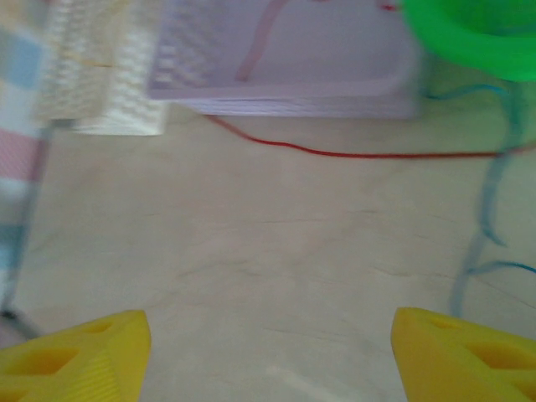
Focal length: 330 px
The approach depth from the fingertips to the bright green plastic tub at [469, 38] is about 0.113 m.
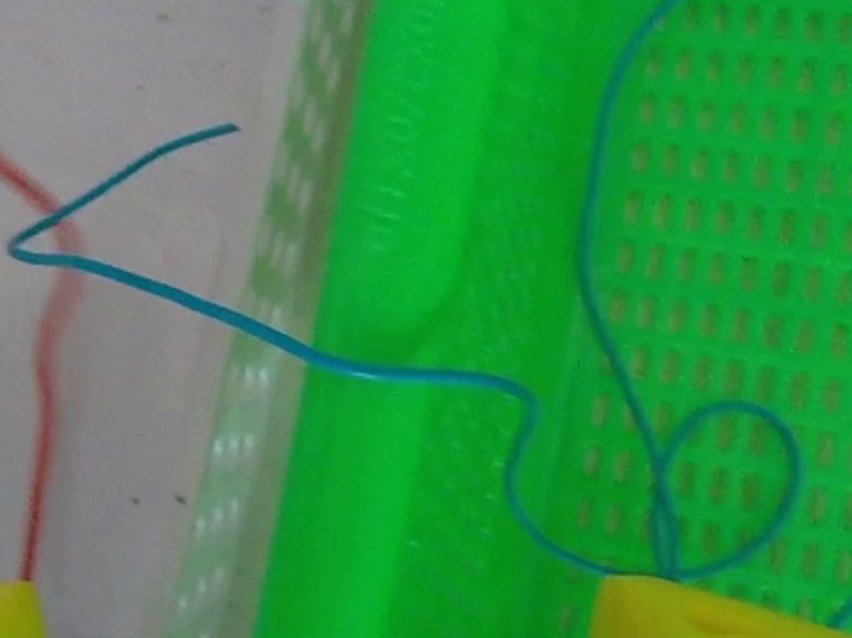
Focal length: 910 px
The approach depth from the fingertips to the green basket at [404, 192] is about 0.050 m.
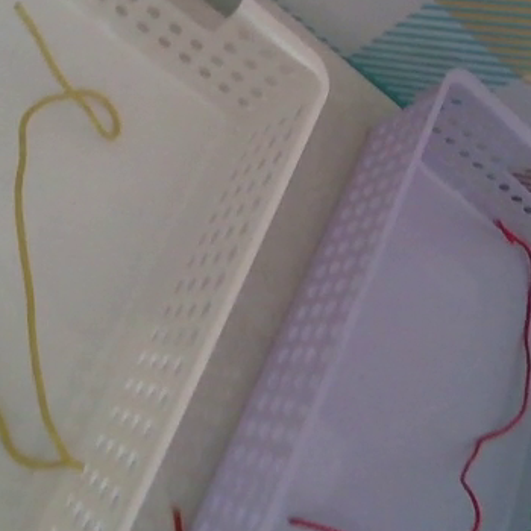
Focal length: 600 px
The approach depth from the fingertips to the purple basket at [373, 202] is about 0.259 m.
